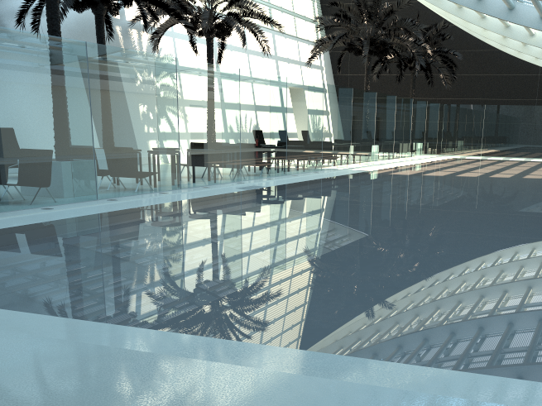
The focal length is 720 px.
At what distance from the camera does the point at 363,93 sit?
2733cm

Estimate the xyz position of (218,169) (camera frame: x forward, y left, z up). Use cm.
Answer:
(1768, 123, 73)

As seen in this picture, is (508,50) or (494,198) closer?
(494,198)

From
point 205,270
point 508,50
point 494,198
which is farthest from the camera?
point 508,50

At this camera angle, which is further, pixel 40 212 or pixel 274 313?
pixel 40 212

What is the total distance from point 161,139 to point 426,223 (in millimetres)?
6385

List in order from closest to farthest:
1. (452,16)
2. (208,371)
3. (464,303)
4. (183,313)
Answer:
(208,371) < (183,313) < (464,303) < (452,16)

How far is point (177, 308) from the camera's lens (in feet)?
19.1

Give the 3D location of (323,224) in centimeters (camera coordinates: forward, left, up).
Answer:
(1113, -80, -32)

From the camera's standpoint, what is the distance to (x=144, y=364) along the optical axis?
14.0ft

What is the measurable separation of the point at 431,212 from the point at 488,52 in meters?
29.7

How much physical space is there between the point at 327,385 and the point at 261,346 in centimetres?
97

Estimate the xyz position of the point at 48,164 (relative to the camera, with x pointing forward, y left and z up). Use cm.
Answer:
(1251, 362, 58)

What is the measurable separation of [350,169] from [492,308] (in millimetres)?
19583

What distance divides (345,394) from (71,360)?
1.71m

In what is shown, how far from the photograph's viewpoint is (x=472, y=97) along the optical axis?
4076 centimetres

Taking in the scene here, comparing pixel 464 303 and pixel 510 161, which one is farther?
pixel 510 161

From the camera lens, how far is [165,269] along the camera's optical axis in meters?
7.43

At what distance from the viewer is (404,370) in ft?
14.0

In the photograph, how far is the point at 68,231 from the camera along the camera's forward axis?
9.98 metres

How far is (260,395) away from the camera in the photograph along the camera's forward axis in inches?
147

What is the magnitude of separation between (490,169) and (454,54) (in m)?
13.0

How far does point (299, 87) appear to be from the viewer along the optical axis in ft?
71.8
